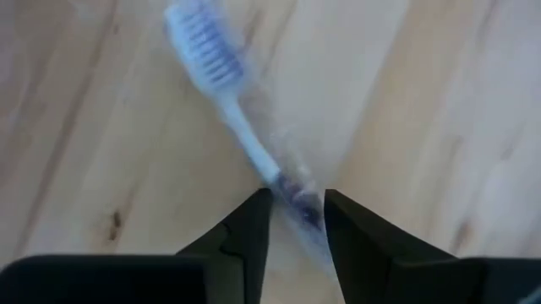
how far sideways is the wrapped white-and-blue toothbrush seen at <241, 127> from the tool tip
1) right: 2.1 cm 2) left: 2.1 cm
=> 2)
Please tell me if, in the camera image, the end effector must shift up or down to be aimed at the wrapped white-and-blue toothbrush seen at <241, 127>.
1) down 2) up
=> 2)
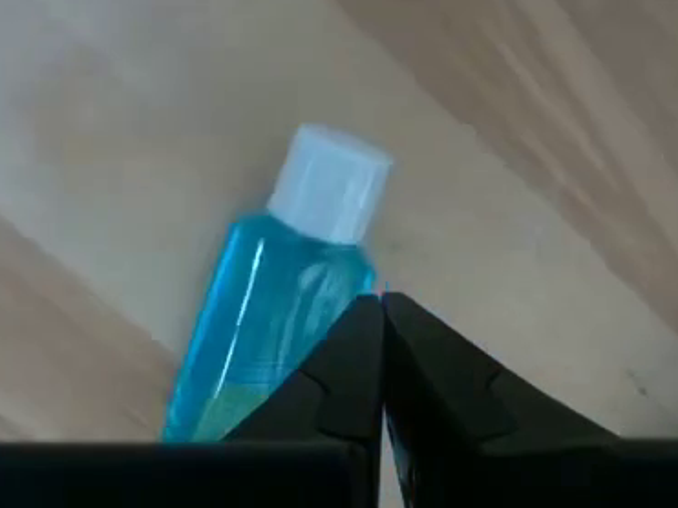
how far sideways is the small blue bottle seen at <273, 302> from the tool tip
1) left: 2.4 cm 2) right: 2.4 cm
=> 1)
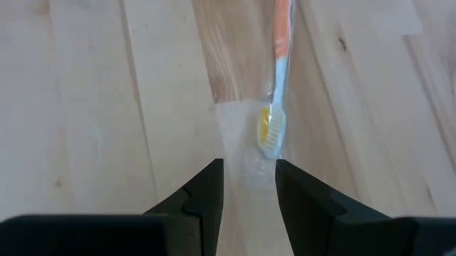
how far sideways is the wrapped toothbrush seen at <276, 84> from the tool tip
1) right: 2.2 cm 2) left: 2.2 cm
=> 1)
